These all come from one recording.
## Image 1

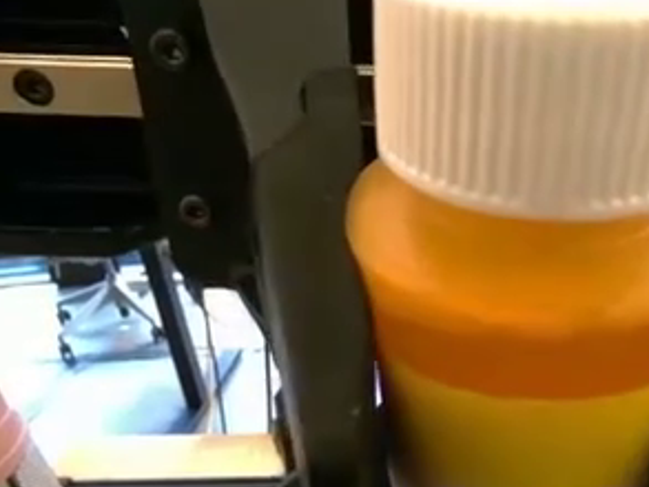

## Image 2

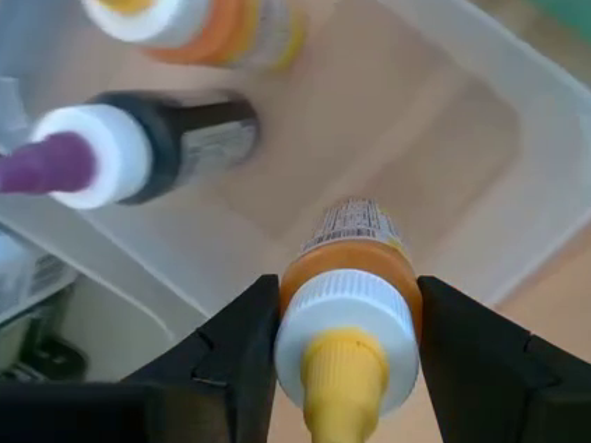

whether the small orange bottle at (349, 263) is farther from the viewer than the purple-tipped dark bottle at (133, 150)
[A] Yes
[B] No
[B] No
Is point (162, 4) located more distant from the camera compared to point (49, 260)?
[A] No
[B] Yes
[A] No
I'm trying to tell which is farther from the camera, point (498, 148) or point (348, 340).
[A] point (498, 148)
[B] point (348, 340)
[A] point (498, 148)
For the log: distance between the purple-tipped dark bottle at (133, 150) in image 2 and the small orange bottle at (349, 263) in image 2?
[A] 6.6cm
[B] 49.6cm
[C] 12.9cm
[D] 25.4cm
[A] 6.6cm
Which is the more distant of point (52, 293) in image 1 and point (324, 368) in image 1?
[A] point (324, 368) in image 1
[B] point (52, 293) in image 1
[B] point (52, 293) in image 1
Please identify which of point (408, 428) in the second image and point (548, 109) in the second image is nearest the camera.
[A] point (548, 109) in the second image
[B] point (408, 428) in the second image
[A] point (548, 109) in the second image
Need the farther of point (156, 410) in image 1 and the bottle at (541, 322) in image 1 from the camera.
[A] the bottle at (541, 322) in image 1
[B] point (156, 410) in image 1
[B] point (156, 410) in image 1
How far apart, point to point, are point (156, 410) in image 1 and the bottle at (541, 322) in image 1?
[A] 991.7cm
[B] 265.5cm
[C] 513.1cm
[B] 265.5cm
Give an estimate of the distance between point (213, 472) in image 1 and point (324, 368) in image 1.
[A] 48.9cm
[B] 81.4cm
[B] 81.4cm
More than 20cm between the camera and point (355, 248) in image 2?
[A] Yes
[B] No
[B] No
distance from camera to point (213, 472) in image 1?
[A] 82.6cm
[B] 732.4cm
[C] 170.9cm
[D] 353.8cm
[A] 82.6cm
